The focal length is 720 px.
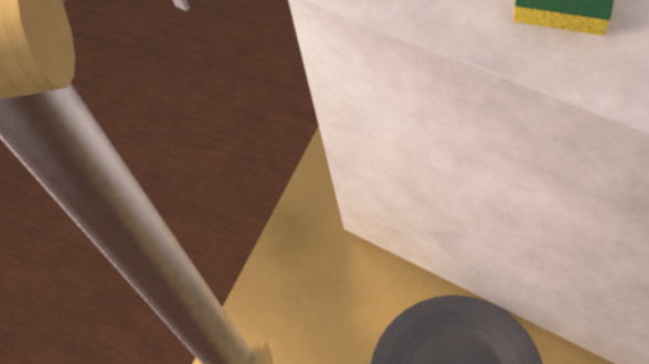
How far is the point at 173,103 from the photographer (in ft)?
7.53

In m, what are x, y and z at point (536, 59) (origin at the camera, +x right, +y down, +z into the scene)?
(0.194, -0.113, 0.651)

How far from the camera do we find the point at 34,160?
439 mm

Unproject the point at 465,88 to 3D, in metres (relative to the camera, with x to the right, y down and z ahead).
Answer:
(0.136, -0.090, 0.689)

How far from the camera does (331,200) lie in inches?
47.28

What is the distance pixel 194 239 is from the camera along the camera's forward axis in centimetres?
202.9

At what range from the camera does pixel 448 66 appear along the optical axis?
67.6 cm

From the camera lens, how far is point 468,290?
108.6 centimetres

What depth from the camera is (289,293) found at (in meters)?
1.12

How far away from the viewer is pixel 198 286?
647 mm

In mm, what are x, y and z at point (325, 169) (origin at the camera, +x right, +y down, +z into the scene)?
(1, -22, 1234)

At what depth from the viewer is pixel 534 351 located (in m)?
1.00
